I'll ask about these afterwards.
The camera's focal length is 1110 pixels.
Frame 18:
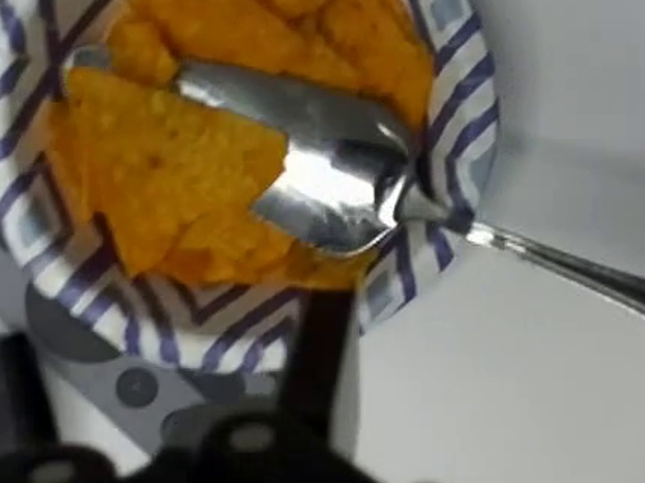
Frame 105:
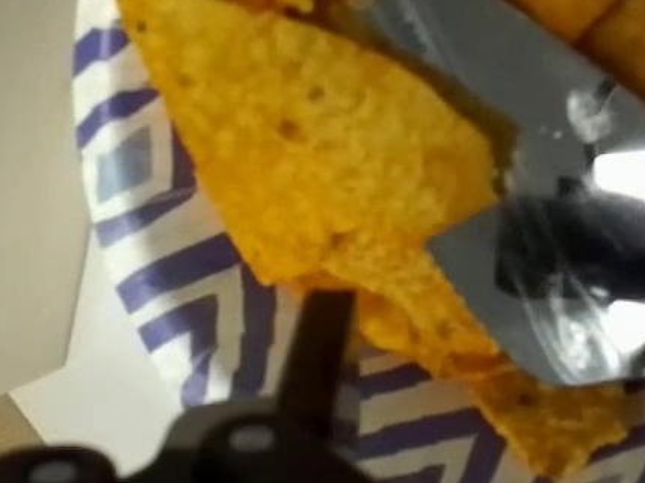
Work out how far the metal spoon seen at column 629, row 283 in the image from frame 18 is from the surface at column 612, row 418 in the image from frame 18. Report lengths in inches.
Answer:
3.0 in.
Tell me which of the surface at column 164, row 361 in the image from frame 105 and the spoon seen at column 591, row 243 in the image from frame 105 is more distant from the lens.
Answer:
The surface at column 164, row 361 in the image from frame 105.
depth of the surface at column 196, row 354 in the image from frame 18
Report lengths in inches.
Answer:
13.1 in.
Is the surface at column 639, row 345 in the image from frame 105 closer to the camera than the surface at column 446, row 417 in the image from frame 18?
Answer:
Yes.
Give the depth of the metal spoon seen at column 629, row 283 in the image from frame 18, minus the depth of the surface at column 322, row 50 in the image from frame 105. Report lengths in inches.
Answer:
6.0 in.
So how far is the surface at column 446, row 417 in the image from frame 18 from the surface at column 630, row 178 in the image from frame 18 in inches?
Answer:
4.1 in.
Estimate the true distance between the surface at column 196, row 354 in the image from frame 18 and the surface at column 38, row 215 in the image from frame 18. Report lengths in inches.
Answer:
2.4 in.
